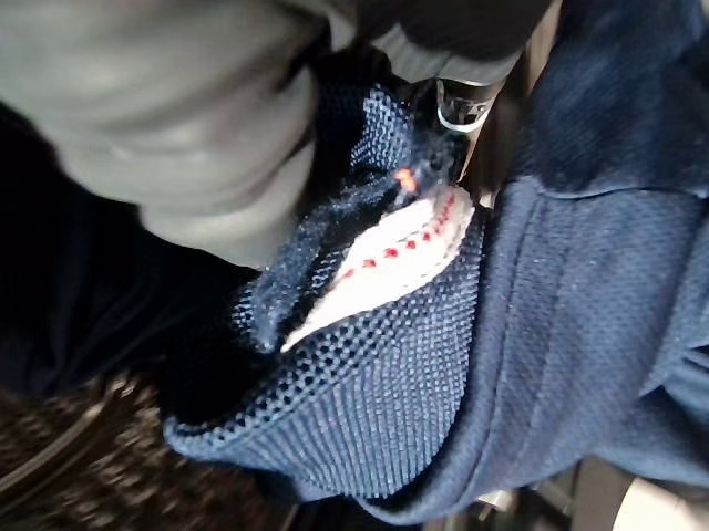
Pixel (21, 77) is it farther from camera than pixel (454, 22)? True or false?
false
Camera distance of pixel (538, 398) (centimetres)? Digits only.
7
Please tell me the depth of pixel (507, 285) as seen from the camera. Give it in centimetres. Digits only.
6
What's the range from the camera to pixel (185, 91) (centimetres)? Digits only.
5
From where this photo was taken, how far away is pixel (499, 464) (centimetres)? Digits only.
7
